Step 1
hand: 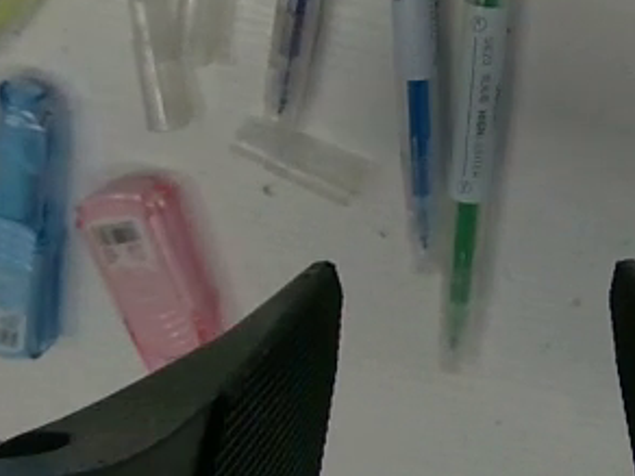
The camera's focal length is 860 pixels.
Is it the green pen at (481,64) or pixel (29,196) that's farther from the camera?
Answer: pixel (29,196)
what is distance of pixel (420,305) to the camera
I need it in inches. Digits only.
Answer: 9.1
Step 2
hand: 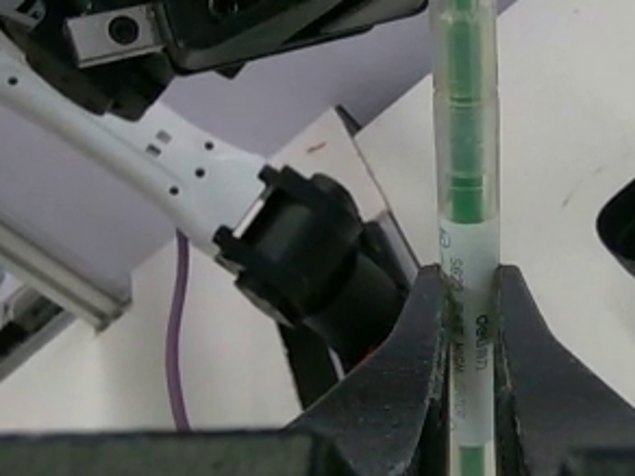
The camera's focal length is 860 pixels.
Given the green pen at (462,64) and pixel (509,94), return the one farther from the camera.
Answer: pixel (509,94)
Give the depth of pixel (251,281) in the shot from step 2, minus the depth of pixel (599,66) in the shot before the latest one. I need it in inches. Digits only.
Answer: 14.4
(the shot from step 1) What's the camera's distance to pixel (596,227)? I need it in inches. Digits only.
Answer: 8.0
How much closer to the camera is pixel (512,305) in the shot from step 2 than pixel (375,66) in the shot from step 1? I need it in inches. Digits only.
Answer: 3.3
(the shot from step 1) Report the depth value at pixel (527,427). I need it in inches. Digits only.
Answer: 9.5
